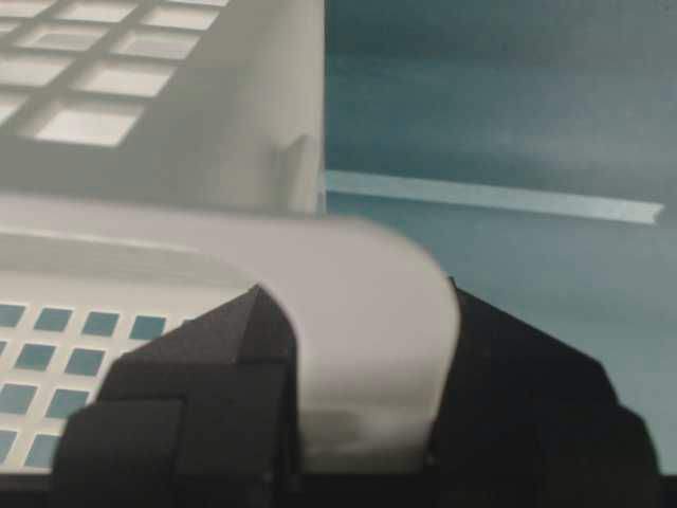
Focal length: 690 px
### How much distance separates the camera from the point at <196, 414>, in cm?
8.6 cm or so.

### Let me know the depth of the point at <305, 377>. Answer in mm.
The depth is 88 mm.

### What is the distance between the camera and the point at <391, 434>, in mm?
I'd say 91 mm.

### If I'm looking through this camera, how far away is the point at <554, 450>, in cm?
Approximately 8.3 cm.

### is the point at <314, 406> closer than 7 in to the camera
yes

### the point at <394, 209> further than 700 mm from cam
no

